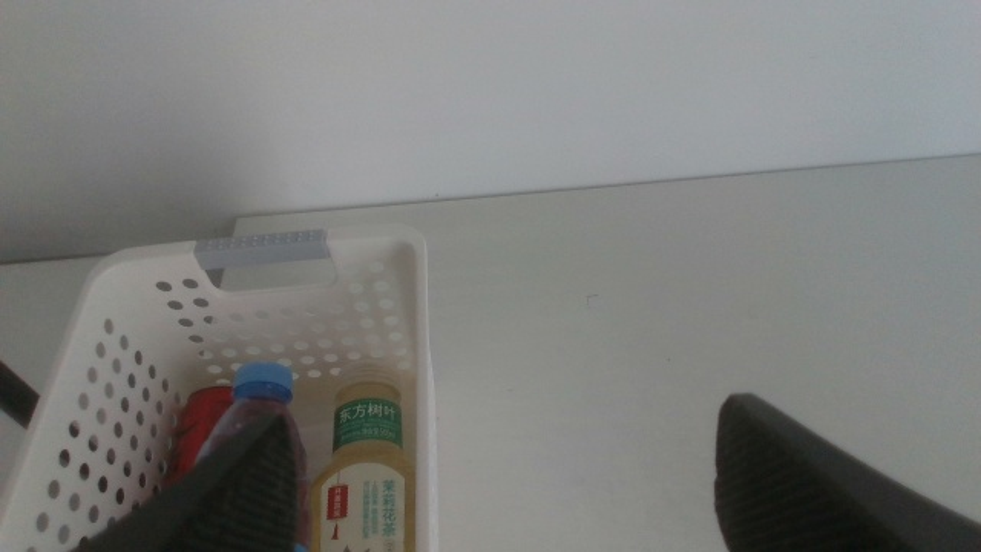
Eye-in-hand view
Input: Which one's closer to my fingers, the dustbin at (x=402, y=330) or the tea bottle at (x=365, y=476)?
Output: the tea bottle
